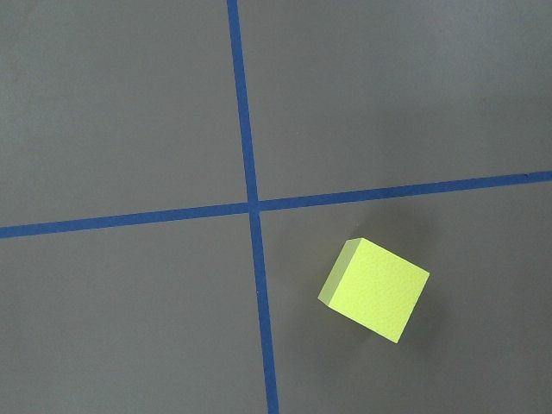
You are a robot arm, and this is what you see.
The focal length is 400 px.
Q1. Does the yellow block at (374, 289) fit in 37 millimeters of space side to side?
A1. no

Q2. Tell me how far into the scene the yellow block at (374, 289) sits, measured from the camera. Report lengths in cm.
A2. Estimated at 31.1 centimeters.

